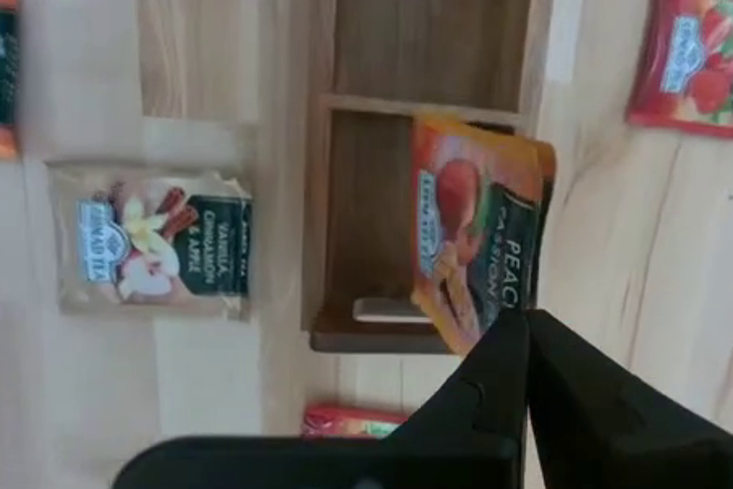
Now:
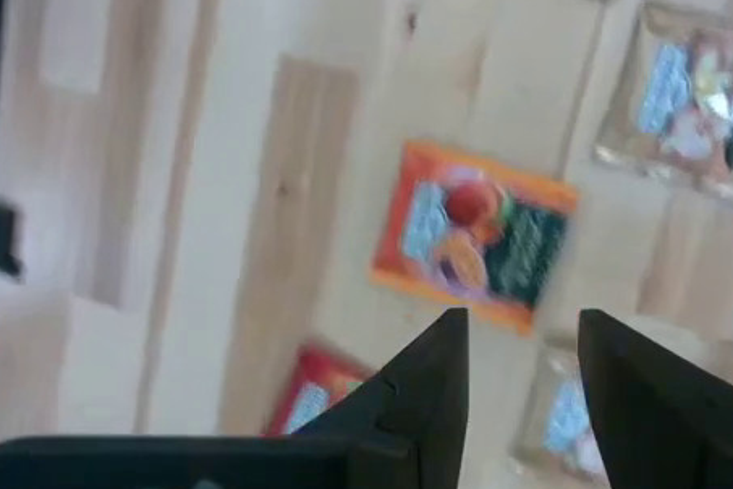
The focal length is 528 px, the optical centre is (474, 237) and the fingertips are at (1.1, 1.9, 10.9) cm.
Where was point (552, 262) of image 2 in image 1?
[16, 69]
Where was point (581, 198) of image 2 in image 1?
out of view
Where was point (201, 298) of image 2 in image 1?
out of view
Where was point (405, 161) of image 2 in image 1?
out of view
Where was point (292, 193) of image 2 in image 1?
out of view
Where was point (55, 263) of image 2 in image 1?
out of view
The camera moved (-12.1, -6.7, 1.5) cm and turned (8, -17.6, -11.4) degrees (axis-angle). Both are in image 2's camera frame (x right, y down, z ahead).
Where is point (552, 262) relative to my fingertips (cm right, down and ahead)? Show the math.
Match in image 1: (16, 69)
Lens distortion: small
Corrected for the turn = (16, 69) rotated by (-8, 17.6, 11.4) degrees = (281, 113)
Disparity in x = 281 - 552 = -271 px
Pixels from centre = 281 - 474 = -193 px
Depth = (focal length * move right - pixels from centre * move ahead) / disparity = (528 * (-12.1) - (-193) * 1.5) / (-271) = (-6388.8 - (-289.5)) / (-271) = -6099.3 / (-271) = 22.5 cm
Right of the camera = (x - centre x) * depth / focal length = (552 - 474) * 22.5 / 528 = 3.3 cm
Down from the camera = (y - centre y) * depth / focal length = (262 - 237) * 22.5 / 528 = 1.1 cm
Offset = (right, down, depth) - fingertips = (3.3, 1.1, 22.5) - (1.1, 1.9, 10.9) = (2.2, -0.8, 11.6) cm
Would closing now pinch that exact spot? no
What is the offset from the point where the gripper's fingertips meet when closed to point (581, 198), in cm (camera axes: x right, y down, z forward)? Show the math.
Match in image 1: out of view, so can't triangulate
Estimated depth ≈ 22.0 cm
Right of the camera = (x - centre x) * depth / focal length = (581 - 474) * 22.0 / 528 = 4.5 cm
Down from the camera = (y - centre y) * depth / focal length = (198 - 237) * 22.0 / 528 = -1.6 cm
Offset = (right, down, depth) - fingertips = (4.5, -1.6, 22.0) - (1.1, 1.9, 10.9) = (3.4, -3.5, 11.1) cm
Would closing now pinch that exact spot? no
